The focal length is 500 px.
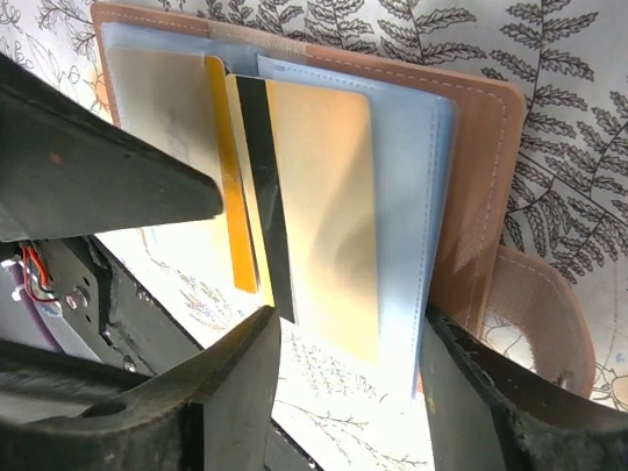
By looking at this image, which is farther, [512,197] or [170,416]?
[512,197]

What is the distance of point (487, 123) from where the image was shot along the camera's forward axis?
0.111 meters

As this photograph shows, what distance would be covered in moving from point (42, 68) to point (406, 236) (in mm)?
204

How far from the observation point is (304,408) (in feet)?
0.737

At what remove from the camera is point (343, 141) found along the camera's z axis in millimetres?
127

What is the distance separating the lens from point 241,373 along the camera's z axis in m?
0.098

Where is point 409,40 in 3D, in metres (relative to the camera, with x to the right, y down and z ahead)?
(0.023, -0.047, 0.120)

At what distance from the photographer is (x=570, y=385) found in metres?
0.124

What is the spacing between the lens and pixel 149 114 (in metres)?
0.181

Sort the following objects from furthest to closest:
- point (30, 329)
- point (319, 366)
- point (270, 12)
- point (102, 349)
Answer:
1. point (30, 329)
2. point (102, 349)
3. point (319, 366)
4. point (270, 12)

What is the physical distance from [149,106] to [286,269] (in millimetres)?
74

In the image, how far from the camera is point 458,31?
111mm

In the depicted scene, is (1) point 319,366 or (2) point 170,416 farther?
(1) point 319,366

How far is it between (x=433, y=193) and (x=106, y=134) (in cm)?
9.2

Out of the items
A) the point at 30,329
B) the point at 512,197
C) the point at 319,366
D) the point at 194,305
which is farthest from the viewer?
the point at 30,329

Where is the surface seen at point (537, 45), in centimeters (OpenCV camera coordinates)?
(4.6, -3.9, 10.2)

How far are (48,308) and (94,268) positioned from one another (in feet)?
0.455

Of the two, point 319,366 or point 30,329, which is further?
point 30,329

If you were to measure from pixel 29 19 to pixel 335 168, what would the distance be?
0.594ft

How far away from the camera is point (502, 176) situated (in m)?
0.115

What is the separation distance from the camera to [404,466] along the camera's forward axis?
19.5 centimetres

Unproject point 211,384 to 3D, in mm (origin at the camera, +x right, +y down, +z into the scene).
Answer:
(-17, 25, 86)

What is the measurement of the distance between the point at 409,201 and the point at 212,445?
7.2 cm
